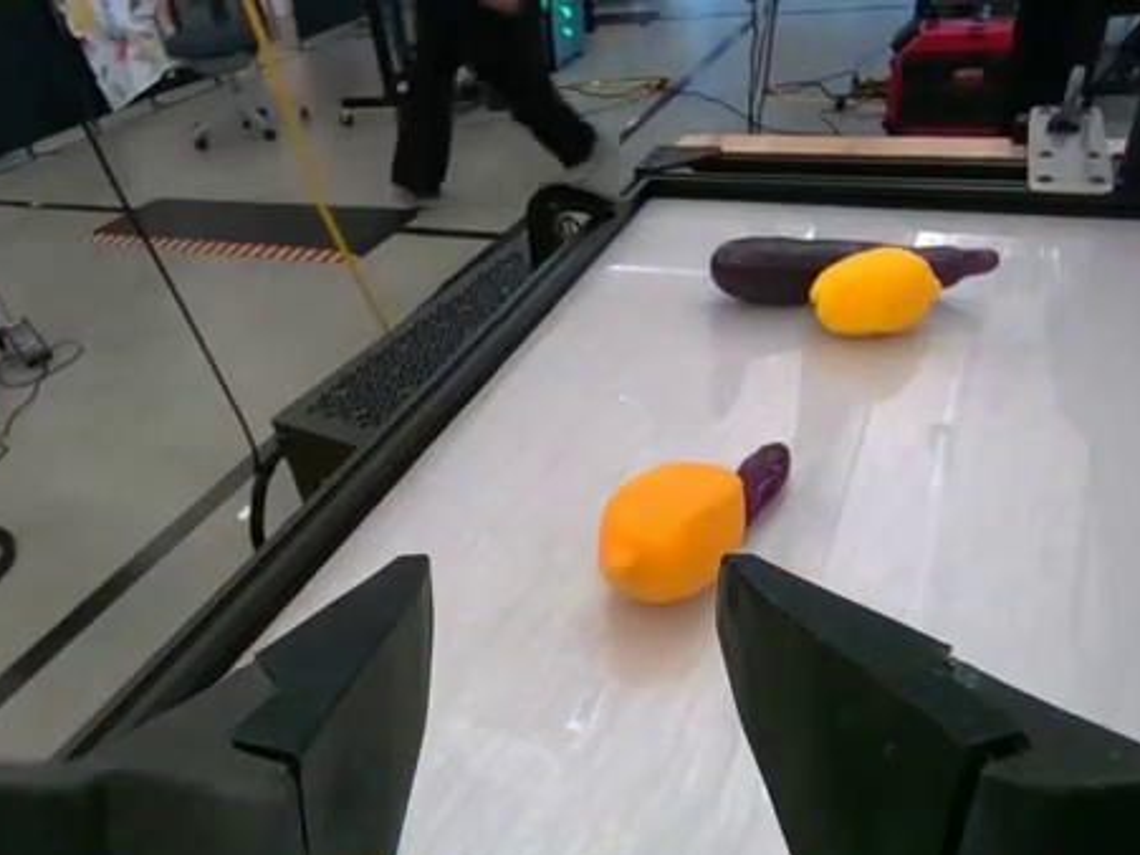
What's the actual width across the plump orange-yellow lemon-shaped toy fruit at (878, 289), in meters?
0.049 m.
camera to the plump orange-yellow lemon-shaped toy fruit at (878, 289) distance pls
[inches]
18.2 in.
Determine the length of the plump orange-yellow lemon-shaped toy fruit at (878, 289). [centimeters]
7.0 cm.
